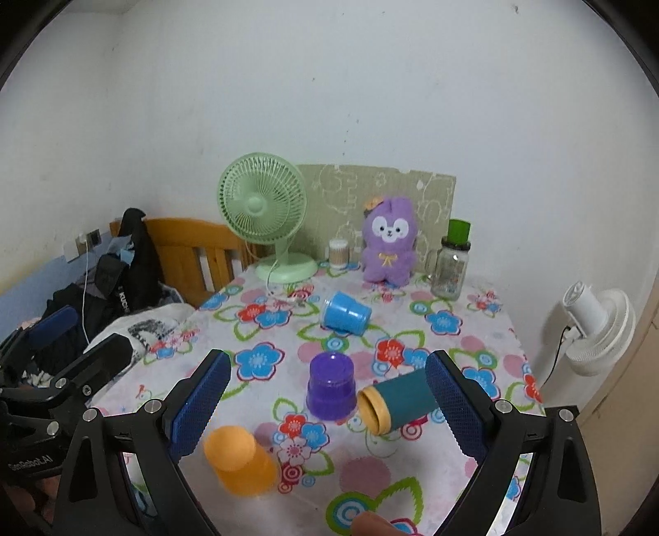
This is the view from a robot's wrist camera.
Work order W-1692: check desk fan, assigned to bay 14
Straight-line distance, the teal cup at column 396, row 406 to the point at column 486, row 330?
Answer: Straight-line distance, the teal cup at column 396, row 406 to the point at column 486, row 330: 32.2 cm.
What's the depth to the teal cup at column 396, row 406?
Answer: The distance between the lens and the teal cup at column 396, row 406 is 26.3 cm.
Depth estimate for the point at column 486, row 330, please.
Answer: The camera sees the point at column 486, row 330 at a depth of 45.4 cm.
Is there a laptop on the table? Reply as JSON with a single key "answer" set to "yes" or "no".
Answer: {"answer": "no"}
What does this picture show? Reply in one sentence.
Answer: Black gripper jaws reach toward a table with a floral cloth that holds several colourful cups, a green fan, a plush toy and a jar with a green lid, with a white fan off to the right.
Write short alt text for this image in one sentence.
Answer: Gripper jaws in front of a flower-patterned table with cups, a fan and a plush toy.
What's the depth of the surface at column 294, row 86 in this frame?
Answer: The distance between the lens and the surface at column 294, row 86 is 54.9 cm.
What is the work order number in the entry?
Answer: W-1692
